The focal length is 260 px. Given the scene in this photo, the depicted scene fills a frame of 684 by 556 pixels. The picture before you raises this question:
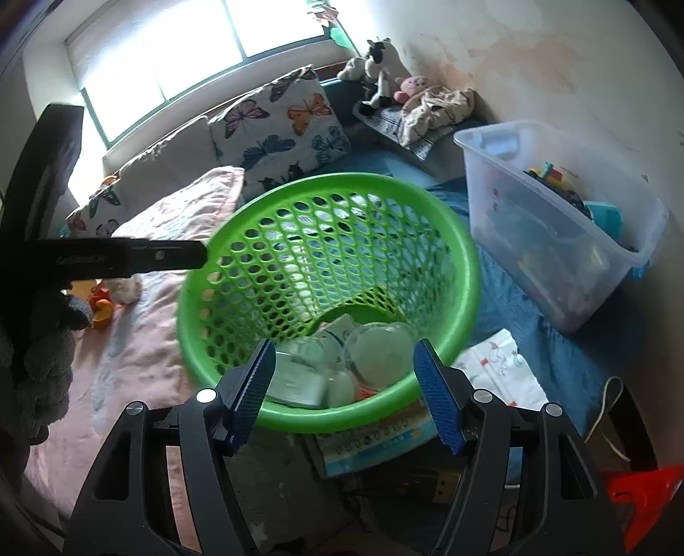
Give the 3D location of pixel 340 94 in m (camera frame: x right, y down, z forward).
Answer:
(-0.016, -0.893, 1.074)

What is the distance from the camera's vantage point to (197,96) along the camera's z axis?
1335 millimetres

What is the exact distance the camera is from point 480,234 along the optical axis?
54.5 cm

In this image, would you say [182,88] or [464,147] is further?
[182,88]

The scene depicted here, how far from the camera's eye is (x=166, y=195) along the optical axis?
100.2 cm

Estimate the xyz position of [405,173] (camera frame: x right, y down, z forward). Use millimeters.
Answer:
(221, -374, 889)

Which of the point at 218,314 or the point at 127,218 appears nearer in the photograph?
the point at 218,314

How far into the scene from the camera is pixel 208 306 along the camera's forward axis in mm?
242

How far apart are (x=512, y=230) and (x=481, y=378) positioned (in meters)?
0.282

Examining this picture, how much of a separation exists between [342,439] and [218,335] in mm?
239

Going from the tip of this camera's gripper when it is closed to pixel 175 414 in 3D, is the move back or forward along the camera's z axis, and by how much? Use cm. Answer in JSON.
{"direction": "back", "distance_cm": 6.4}

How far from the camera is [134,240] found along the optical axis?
0.351ft

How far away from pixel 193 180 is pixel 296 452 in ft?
3.848

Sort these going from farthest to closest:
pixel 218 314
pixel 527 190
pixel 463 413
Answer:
1. pixel 527 190
2. pixel 218 314
3. pixel 463 413

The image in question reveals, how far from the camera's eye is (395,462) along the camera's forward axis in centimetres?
32.5

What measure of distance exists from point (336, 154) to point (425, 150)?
51.3 cm

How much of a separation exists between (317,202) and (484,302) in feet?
1.237

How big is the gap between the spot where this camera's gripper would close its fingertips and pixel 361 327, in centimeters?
23.4

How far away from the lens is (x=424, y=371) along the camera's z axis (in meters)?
0.103

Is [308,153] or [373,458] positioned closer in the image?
[373,458]

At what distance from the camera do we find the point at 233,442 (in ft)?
0.200

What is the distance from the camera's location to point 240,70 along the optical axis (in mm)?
1323

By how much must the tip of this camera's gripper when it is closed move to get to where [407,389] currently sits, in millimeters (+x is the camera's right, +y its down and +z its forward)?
(35, 28, 9)

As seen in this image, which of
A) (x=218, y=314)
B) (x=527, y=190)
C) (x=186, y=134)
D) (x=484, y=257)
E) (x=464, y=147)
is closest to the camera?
(x=218, y=314)

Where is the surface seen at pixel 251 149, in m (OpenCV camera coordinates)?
(-0.408, -0.557, 1.011)

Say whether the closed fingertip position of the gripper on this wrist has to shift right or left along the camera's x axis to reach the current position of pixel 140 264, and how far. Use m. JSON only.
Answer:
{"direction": "left", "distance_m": 0.106}

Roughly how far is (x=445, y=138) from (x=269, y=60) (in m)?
1.516
